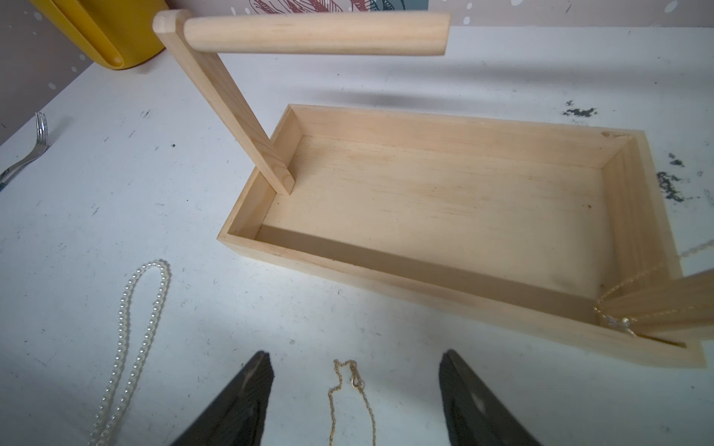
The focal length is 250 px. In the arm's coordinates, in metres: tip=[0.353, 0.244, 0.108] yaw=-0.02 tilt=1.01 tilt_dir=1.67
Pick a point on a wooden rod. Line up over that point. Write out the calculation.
Wooden rod: at (410, 33)
Going straight down, the gripper lands at: (379, 370)
Offset right in the image: about 0.031 m
Offset up in the image: about 0.110 m
Image right, in the arm's axes = (cos(yaw), sin(yaw)) = (cos(-0.02), sin(-0.02)) = (1.000, -0.020)
Image up, in the arm's axes = (-sin(yaw), cos(yaw)) = (0.020, 1.000)
Move = offset right * image right + offset up * image up = 0.031 * (1.000, -0.020) + 0.110 * (0.020, 1.000) = (0.033, 0.109) m
New position = tip + move = (0.353, 0.244) + (0.033, 0.109) = (0.386, 0.353) m
Distance to move = sqrt(0.033^2 + 0.109^2) = 0.114 m
Lined up to begin with (within 0.02 m)? 0.114 >= 0.02, so no
